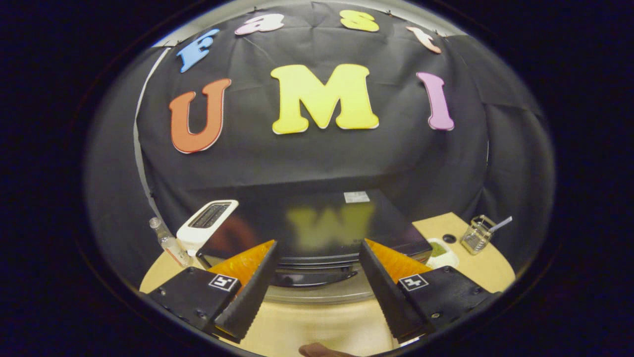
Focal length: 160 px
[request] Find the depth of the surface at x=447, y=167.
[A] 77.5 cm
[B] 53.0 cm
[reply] B
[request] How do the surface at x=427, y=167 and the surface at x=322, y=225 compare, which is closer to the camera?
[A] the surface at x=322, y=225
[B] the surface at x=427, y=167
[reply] A
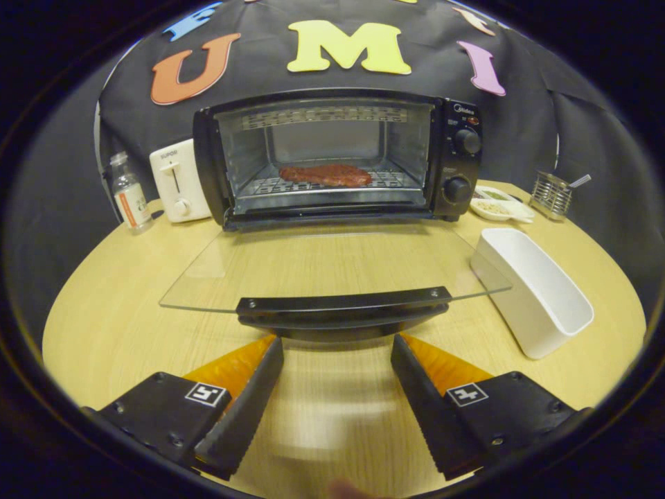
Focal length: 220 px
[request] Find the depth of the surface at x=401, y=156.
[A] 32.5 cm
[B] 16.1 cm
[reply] A
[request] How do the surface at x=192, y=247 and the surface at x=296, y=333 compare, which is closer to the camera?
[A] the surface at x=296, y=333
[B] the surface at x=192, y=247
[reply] A
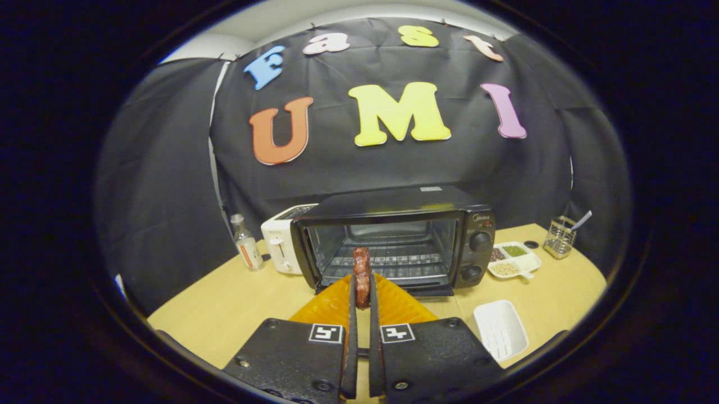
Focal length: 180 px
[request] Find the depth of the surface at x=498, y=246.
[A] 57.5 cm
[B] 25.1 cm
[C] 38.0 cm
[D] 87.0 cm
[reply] C
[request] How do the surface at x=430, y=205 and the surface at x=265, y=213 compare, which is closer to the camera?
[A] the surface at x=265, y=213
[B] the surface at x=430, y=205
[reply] B
